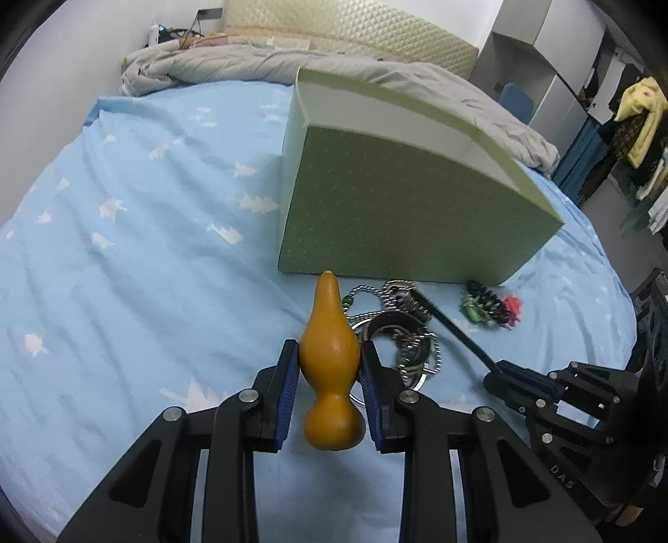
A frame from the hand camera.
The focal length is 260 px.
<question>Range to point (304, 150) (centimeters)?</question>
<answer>Approx. 10.6 centimeters</answer>
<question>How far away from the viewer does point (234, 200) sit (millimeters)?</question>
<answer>Approx. 217 millimeters</answer>
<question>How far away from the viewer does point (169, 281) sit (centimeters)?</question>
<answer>Approx. 15.6 centimeters</answer>
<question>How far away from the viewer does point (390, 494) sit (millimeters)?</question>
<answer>Approx. 108 millimeters</answer>
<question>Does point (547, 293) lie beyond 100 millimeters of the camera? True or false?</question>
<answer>True</answer>
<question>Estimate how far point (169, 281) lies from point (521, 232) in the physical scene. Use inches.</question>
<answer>Approx. 10.9 inches</answer>
